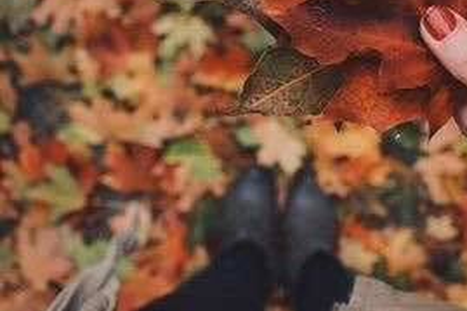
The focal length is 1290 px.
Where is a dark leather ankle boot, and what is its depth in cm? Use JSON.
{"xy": [306, 224], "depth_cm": 202.7}
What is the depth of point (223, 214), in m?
2.039
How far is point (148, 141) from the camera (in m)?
2.044
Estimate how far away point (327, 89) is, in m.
1.196
